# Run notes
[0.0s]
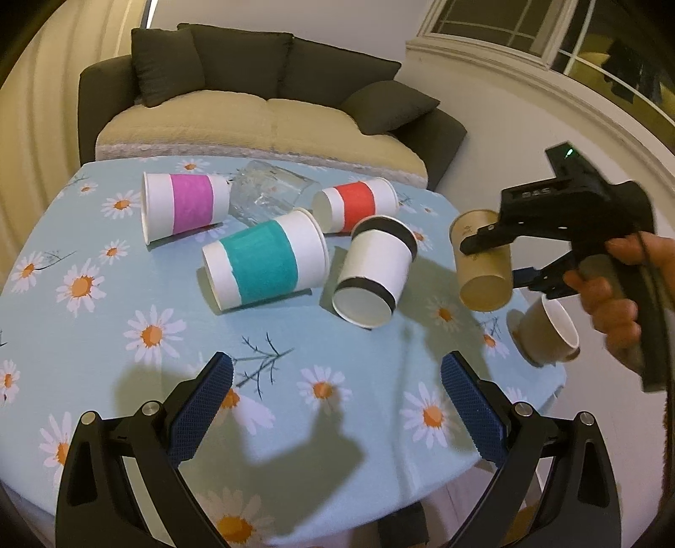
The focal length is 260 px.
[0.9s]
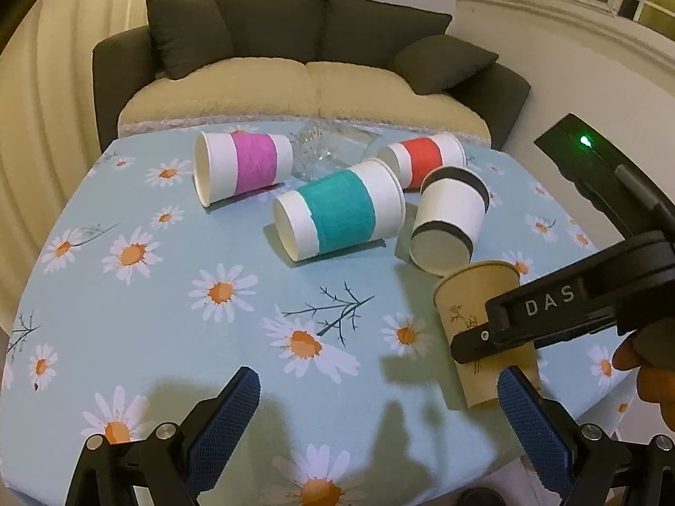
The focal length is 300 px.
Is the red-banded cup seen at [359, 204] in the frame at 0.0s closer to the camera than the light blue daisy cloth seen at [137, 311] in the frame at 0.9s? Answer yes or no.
no
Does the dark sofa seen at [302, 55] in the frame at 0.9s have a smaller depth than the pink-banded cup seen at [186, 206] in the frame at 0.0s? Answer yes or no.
no
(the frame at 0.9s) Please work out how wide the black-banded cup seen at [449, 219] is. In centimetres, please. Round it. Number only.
6
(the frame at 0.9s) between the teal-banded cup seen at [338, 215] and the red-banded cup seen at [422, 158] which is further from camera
red-banded cup
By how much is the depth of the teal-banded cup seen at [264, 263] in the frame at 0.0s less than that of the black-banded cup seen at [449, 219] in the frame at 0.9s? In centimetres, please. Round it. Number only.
5
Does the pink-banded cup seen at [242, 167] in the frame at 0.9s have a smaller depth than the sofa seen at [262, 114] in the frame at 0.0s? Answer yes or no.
yes
